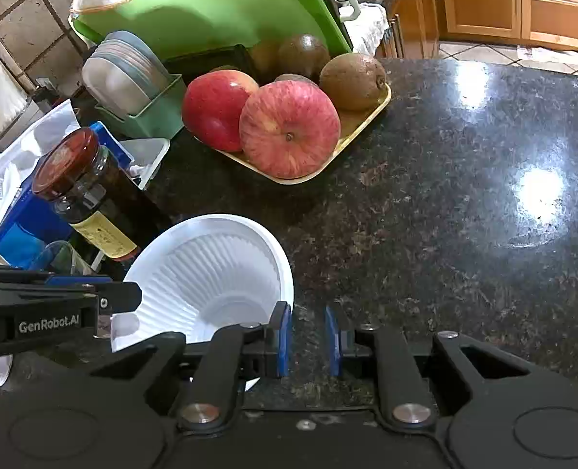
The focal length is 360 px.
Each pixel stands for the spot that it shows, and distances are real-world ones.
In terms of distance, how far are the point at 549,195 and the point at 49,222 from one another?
0.425 metres

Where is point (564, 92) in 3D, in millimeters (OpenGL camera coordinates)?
(275, 142, -264)

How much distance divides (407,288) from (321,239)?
3.00 inches

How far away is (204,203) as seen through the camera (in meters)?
0.337

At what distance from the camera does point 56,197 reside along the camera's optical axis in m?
0.221

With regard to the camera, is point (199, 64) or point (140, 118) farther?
point (199, 64)

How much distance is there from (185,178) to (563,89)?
0.408 m

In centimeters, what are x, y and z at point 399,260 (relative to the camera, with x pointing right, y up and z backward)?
(7.5, -1.8, -23.9)

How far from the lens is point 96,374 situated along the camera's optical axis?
6.8cm

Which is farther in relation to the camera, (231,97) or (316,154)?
(231,97)

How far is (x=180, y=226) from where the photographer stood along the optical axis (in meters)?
0.240

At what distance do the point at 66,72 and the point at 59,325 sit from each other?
0.855 meters

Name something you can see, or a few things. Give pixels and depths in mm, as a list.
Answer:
- green cutting board (213, 1): 370 mm

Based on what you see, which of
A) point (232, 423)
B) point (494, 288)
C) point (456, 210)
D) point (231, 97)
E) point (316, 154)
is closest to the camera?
point (232, 423)

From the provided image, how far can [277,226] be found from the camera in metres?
0.292

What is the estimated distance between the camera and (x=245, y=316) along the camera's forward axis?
0.255 metres

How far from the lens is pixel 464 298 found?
0.684ft

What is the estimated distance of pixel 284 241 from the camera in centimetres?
28.1
